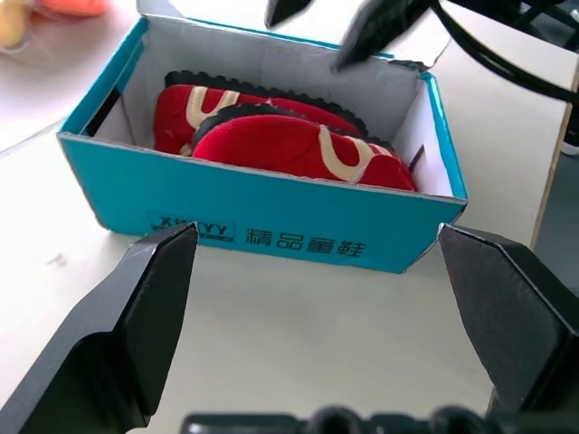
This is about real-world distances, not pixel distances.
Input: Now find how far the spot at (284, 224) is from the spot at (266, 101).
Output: Approximately 0.091 m
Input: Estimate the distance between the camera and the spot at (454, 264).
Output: Approximately 0.095 m
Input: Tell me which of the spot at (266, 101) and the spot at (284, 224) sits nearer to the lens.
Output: The spot at (284, 224)
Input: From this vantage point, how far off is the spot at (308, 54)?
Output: Approximately 0.246 m
